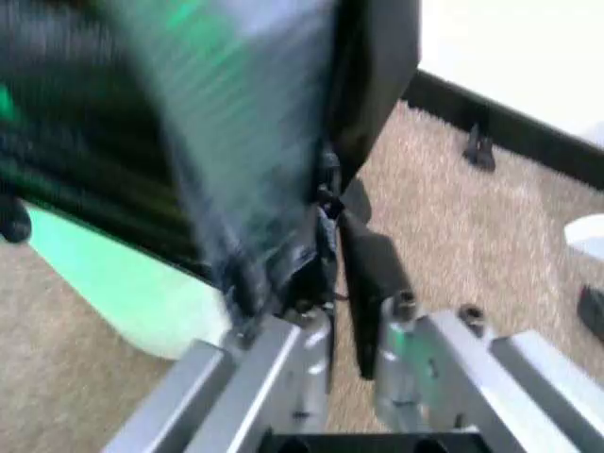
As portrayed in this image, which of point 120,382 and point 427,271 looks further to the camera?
point 427,271

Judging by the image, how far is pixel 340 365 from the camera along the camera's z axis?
13.64 inches

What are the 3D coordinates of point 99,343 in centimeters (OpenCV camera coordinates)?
(-20.7, 8.9, 31.4)

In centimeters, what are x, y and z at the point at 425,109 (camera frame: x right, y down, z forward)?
(23.0, -16.4, 55.9)

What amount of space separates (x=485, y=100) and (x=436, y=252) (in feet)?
0.769

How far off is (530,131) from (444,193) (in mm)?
184

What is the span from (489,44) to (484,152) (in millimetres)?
130

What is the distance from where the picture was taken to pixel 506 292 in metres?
0.425

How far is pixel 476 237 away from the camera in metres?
0.460

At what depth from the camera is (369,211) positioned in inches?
17.95

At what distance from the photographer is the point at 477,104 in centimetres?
52.0

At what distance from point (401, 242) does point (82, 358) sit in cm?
39.8

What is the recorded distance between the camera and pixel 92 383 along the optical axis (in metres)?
0.298

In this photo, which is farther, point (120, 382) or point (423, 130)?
point (423, 130)

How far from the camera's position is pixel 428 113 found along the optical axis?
1.835ft

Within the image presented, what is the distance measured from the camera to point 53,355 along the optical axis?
0.995 feet

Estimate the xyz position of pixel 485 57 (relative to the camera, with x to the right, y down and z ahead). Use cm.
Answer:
(29.2, -20.3, 47.6)

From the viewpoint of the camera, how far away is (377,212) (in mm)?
459

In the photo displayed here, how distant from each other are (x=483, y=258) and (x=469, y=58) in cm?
23.9

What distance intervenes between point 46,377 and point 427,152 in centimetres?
55.9
